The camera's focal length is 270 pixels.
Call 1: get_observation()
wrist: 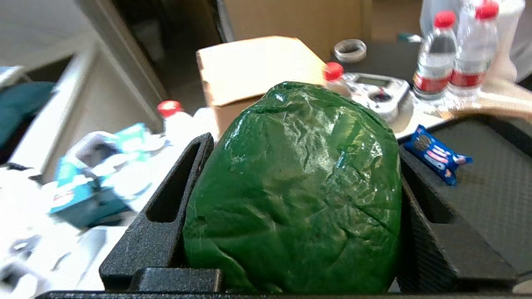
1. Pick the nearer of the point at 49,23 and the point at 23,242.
point at 23,242
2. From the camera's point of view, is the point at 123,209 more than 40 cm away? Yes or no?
yes
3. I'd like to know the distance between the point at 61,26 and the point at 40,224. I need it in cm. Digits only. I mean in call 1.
190.4
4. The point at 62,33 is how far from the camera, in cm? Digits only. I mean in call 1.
190.3
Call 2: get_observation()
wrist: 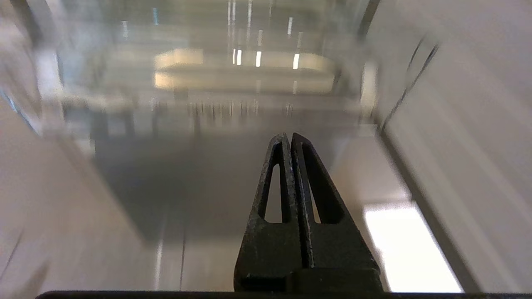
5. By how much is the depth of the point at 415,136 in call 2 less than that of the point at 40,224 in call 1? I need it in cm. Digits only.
25.8
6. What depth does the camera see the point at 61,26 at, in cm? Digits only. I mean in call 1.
188.1
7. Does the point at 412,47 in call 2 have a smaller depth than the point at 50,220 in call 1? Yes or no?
yes
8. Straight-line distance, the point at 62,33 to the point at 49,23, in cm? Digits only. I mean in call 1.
8.4
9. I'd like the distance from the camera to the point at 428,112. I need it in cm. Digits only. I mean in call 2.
30.9
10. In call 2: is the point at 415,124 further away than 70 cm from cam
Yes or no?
no
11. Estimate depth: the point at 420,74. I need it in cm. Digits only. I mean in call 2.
31.8
